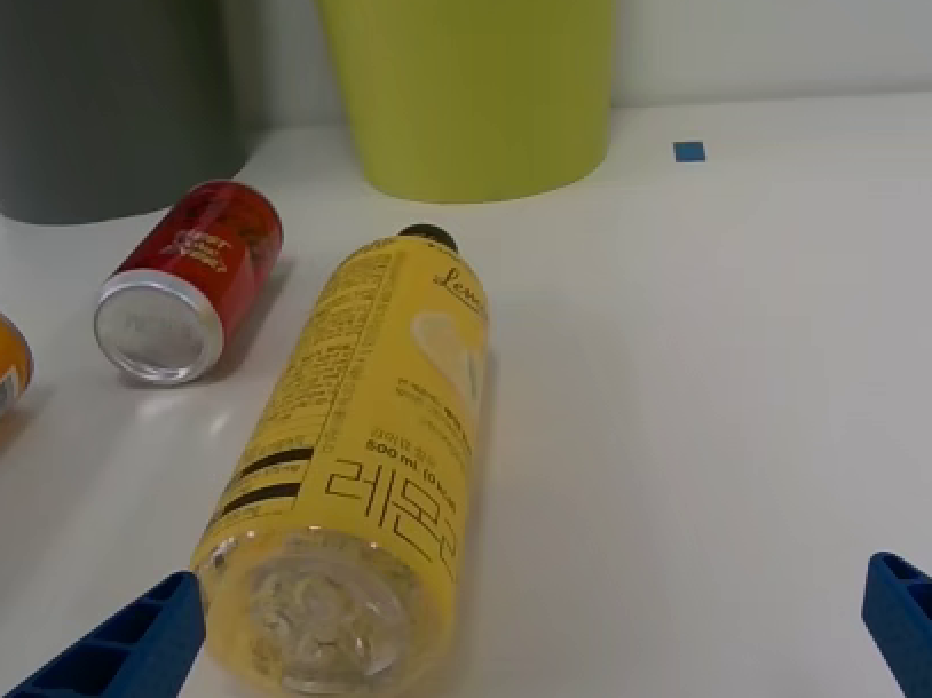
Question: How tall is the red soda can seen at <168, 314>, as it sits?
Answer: Roughly 51 mm.

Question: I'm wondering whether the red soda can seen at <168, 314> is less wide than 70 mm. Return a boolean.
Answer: True

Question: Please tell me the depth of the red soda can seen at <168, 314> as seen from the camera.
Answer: Roughly 353 mm.

